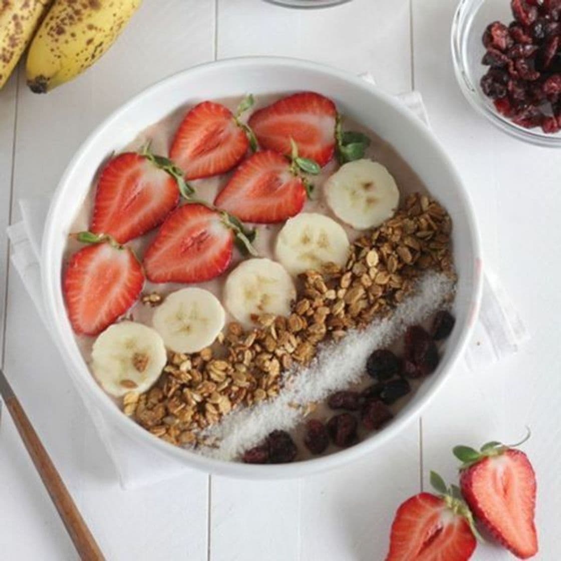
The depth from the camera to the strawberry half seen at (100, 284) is 677 mm.
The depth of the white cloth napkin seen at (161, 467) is 689 mm.
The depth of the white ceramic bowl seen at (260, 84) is 700 mm.
